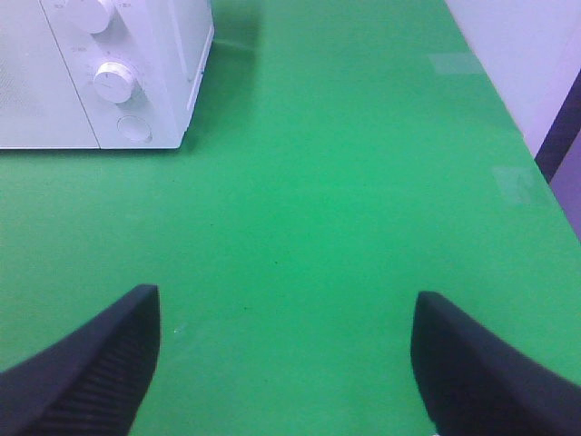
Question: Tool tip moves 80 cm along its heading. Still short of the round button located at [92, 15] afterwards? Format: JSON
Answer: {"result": false}

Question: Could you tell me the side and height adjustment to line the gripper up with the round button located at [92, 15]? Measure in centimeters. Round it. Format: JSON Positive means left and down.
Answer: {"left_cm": 16, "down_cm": -8}

